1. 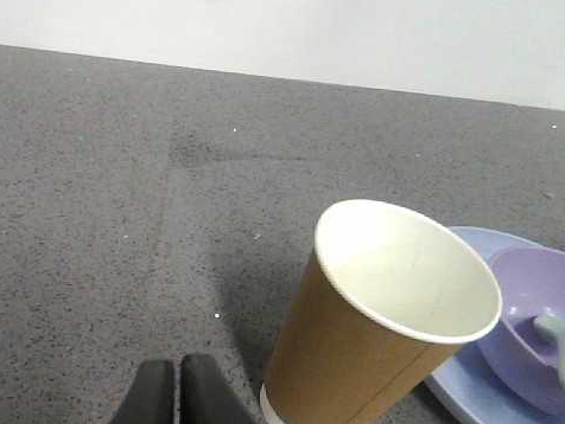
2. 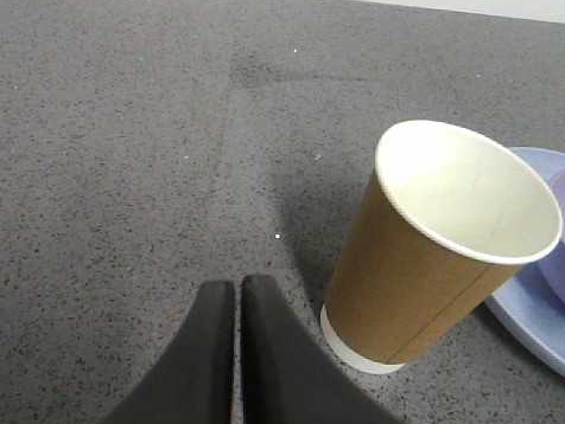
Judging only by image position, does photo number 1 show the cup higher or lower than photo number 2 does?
Lower.
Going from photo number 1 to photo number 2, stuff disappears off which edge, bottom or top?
Top.
